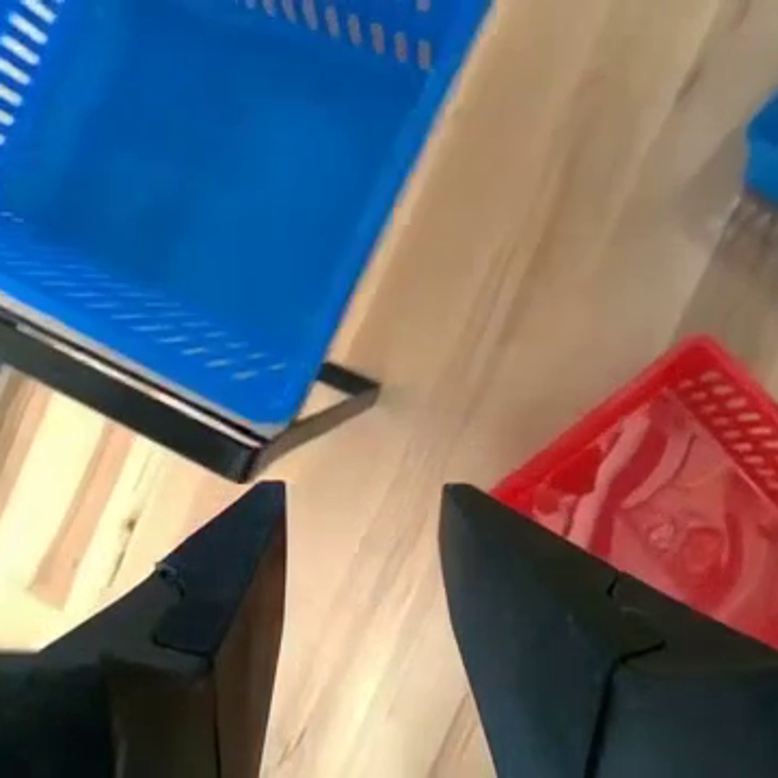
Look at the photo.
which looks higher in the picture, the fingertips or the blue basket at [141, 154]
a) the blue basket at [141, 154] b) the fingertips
a
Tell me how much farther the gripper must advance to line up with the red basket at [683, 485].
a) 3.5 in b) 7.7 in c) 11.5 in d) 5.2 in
b
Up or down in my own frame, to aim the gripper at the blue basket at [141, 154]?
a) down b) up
b
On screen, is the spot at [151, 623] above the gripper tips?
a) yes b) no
b
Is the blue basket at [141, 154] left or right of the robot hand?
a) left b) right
a
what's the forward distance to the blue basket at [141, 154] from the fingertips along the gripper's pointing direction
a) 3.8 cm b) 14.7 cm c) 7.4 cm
b
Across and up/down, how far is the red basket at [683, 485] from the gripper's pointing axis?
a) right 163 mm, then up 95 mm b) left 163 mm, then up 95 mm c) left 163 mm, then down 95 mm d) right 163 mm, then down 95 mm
d
